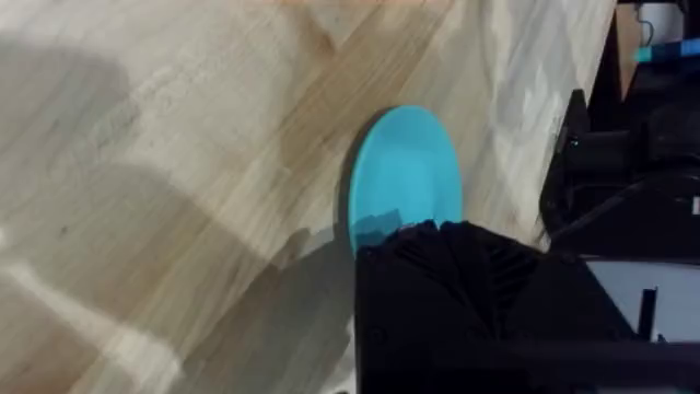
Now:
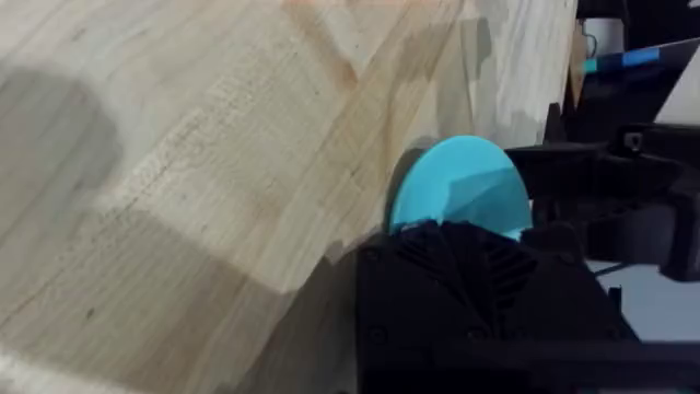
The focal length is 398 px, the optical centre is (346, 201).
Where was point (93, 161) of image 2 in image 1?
[70, 105]
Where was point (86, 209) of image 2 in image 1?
[63, 144]
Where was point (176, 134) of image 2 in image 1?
[146, 88]
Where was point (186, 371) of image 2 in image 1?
[148, 290]
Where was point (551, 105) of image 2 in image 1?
[575, 91]
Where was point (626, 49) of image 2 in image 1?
[685, 37]
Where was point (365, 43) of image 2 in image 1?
[347, 17]
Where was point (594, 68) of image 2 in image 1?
[648, 57]
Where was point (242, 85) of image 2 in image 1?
[212, 50]
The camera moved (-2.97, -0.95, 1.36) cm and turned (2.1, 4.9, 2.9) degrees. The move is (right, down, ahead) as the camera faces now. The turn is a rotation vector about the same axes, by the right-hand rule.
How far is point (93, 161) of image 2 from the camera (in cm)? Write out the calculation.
Match in image 1: (70, 105)
Lens distortion: small
With the camera's turn undone = (70, 105) rotated by (-2.1, -4.9, -2.9) degrees = (14, 130)
Parallax in x = 14 - 93 = -79 px
Pixels from centre = 14 - 346 = -332 px
Depth = (focal length · move right - pixels from centre · move ahead) / parallax = (398 · (-2.97) - (-332) · 1.36) / (-79) = (-1182.06 - (-451.52)) / (-79) = -730.54 / (-79) = 9.2 cm
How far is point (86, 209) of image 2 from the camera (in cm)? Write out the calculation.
Match in image 1: (63, 144)
Lens distortion: small
With the camera's turn undone = (63, 144) rotated by (-2.1, -4.9, -2.9) degrees = (7, 172)
Parallax in x = 7 - 86 = -79 px
Pixels from centre = 7 - 346 = -339 px
Depth = (focal length · move right - pixels from centre · move ahead) / parallax = (398 · (-2.97) - (-339) · 1.36) / (-79) = (-1182.06 - (-461.04)) / (-79) = -721.02 / (-79) = 9.1 cm
